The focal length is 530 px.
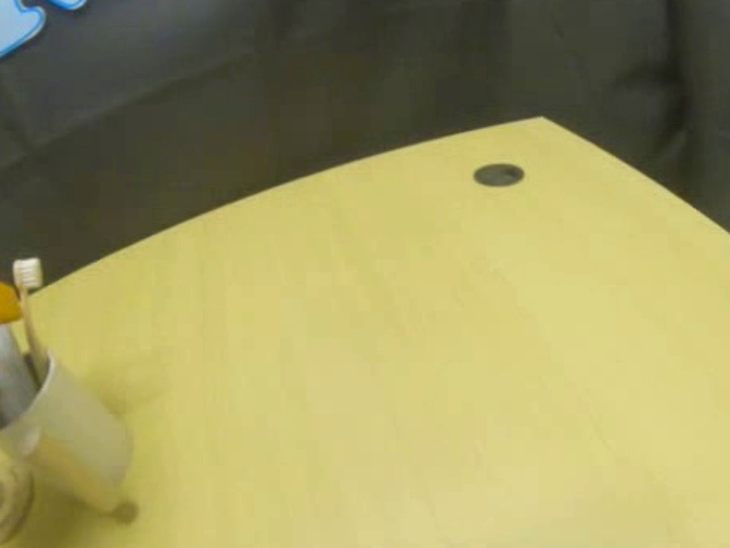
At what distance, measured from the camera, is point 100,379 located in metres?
0.425

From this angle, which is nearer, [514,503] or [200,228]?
[514,503]

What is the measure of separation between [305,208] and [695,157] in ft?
1.667

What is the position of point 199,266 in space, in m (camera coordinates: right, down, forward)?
(-0.177, -0.015, 0.537)

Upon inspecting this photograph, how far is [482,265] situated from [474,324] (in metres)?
0.076

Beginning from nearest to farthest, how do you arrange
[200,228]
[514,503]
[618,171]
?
[514,503] → [618,171] → [200,228]

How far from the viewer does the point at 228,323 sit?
0.438 metres

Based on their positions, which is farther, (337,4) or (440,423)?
(337,4)

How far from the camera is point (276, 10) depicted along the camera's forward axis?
53.7cm

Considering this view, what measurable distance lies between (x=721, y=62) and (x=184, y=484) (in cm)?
73.3

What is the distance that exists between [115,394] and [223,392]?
0.118m

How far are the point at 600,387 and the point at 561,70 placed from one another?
1.790ft

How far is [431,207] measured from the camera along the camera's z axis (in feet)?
1.690

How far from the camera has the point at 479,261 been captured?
0.421m

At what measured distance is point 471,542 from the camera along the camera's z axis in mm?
227

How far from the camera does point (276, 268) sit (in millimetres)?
491

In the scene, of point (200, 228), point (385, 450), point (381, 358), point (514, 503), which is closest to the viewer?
point (514, 503)

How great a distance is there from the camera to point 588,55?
605mm

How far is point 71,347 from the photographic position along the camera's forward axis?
1.593ft

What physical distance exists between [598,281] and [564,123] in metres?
0.409

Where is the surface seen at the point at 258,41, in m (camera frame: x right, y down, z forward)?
(-0.130, -0.325, 0.557)

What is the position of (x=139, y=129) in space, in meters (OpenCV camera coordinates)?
(-0.282, -0.220, 0.590)
